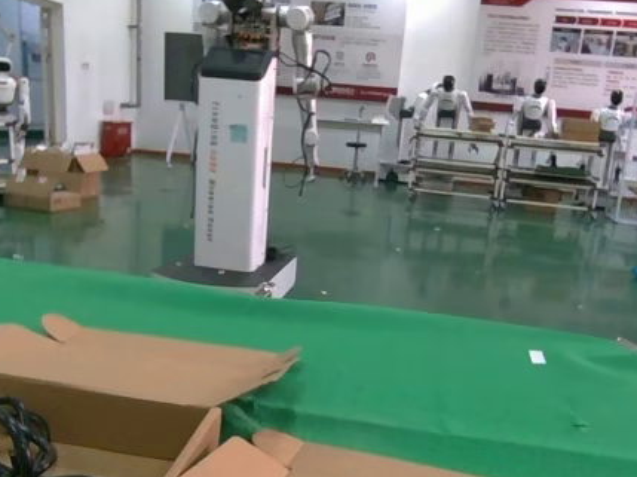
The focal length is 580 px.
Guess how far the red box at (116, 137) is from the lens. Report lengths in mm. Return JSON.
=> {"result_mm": 6921}
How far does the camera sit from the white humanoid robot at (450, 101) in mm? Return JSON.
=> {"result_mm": 6209}
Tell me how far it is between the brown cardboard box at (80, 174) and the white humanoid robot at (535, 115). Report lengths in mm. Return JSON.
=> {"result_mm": 4429}
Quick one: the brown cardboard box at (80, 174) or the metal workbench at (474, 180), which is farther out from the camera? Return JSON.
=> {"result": "metal workbench"}
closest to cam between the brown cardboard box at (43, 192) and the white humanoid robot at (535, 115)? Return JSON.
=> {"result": "brown cardboard box"}
